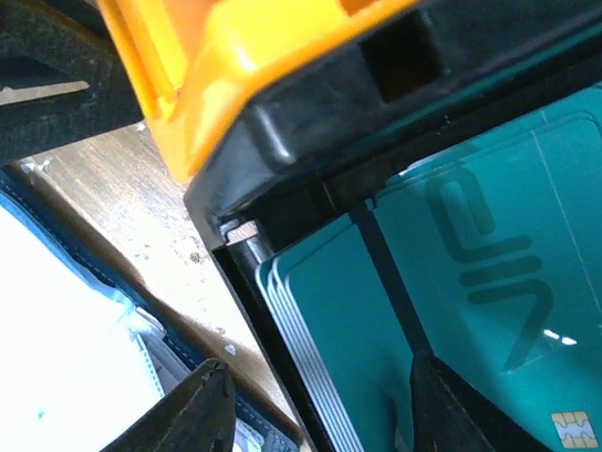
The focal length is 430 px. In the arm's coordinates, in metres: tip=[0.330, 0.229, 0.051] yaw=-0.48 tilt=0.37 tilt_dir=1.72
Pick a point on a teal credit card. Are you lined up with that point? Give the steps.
Teal credit card: pixel (529, 235)
Where the gripper would land: (322, 381)
Offset right in the image ~ 0.045 m
Offset up in the image ~ 0.030 m
Image right, in the arm's axes = (cos(yaw), sin(yaw)) = (cos(-0.48), sin(-0.48)) = (0.887, -0.462)
Image up, in the arm's axes = (-sin(yaw), cos(yaw)) = (0.462, 0.887)
Move = offset right * image right + offset up * image up = 0.045 * (0.887, -0.462) + 0.030 * (0.462, 0.887) = (0.054, 0.006) m
Goal = tip + move = (0.330, 0.229) + (0.054, 0.006) = (0.384, 0.235) m
Length of the move = sqrt(0.054**2 + 0.006**2) = 0.054 m
Lined up (within 0.02 m)? 0.054 >= 0.02, so no
